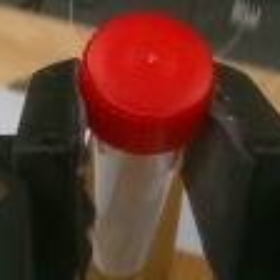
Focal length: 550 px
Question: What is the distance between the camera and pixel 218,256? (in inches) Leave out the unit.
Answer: 3.5

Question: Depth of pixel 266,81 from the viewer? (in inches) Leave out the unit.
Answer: 15.0

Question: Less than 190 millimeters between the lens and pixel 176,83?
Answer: Yes.

